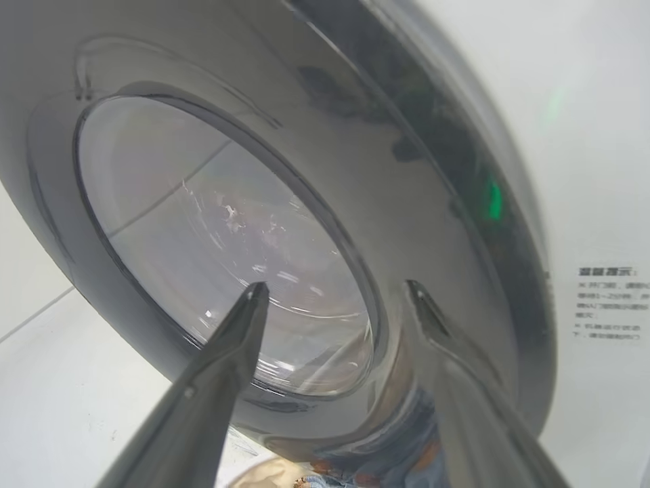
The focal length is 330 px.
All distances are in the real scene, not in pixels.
distance from pixel x=75, y=400 to pixel x=607, y=443 is roughly 1.37 m
A string stretched from pixel x=5, y=331 to pixel x=50, y=470 would measure 1.18 m.
The extra depth of pixel x=107, y=432 over pixel x=607, y=443 is 0.69 m.
Seen from the camera, pixel x=75, y=400 lies at a depth of 1.07 m.
Looking through the camera, pixel x=131, y=375 is about 1.09 m away.
